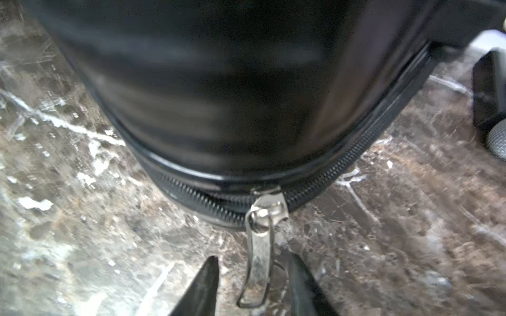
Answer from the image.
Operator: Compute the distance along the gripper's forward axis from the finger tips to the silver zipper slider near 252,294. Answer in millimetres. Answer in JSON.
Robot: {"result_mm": 17}
